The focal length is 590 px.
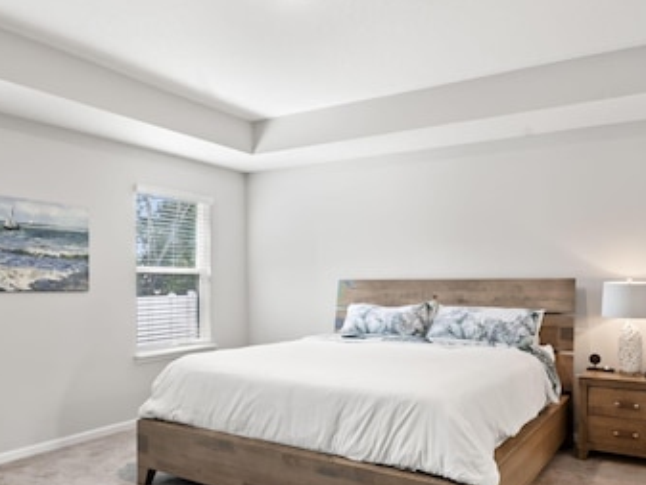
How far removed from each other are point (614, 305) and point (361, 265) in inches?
86.0

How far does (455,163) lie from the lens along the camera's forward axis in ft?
15.6

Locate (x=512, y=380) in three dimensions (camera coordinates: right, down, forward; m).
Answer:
(1.01, 0.74, 3.06)

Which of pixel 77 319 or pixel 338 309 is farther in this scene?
pixel 338 309

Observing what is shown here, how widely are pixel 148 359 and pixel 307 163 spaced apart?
2219 mm

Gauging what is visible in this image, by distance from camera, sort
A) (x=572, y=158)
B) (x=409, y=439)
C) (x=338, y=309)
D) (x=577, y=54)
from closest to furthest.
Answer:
(x=409, y=439)
(x=577, y=54)
(x=572, y=158)
(x=338, y=309)

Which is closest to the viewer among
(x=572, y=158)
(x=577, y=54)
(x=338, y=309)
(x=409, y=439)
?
(x=409, y=439)

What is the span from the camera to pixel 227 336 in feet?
18.5

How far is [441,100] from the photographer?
4207 mm

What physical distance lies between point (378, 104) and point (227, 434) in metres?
2.67

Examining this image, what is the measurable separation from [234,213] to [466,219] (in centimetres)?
230

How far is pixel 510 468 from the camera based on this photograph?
268cm

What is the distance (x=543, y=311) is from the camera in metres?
4.17

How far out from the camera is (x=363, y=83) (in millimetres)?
4137

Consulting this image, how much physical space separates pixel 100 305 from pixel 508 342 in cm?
299

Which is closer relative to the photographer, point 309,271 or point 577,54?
point 577,54

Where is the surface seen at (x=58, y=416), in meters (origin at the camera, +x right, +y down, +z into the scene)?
(-1.86, 1.23, 4.13)

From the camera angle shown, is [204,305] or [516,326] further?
[204,305]

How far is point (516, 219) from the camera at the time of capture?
14.7 ft

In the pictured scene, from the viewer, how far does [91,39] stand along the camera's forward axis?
11.3 feet

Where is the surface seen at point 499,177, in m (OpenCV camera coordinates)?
(1.38, -0.50, 4.57)

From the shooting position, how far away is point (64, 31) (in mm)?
3345

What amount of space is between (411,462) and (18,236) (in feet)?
9.89
